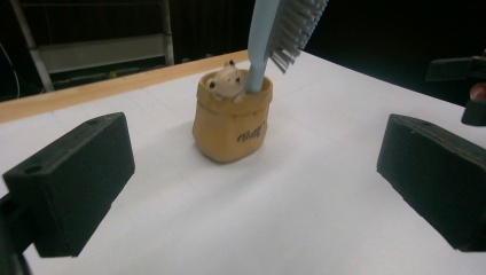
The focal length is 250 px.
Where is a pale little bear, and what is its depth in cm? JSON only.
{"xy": [225, 84], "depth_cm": 20.8}
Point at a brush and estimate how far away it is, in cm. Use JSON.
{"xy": [285, 18], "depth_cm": 19.1}
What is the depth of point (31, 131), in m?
0.28
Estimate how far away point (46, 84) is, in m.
1.33
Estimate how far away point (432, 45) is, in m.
0.82
